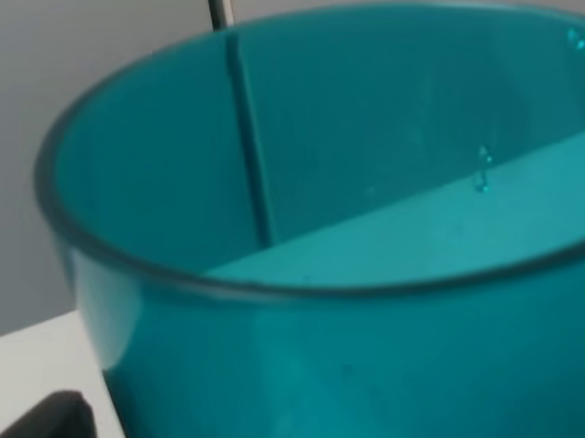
Q: Looking at this photo, what's the depth of the spot at (79, 35) in mm? No need to be exact. Return JSON.
A: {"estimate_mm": 379}
Q: What is the true 3D distance from the spot at (43, 356) to the spot at (79, 35) in mm? No need to be exact. Return JSON.
A: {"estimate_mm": 209}
Q: distance from camera to the spot at (46, 330) in mm? No need to be exact. Return JSON.
A: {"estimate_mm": 215}
